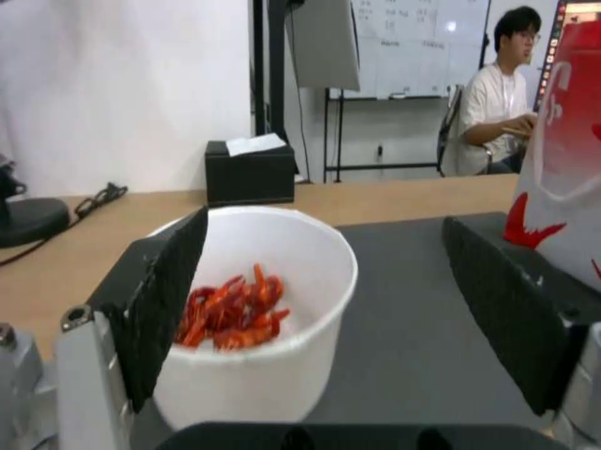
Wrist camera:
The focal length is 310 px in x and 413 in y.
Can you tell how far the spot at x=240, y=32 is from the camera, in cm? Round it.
About 74 cm from the camera.
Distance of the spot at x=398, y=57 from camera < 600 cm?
yep
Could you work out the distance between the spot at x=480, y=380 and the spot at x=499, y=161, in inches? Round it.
approx 79 in
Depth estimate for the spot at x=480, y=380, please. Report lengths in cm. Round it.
33 cm.
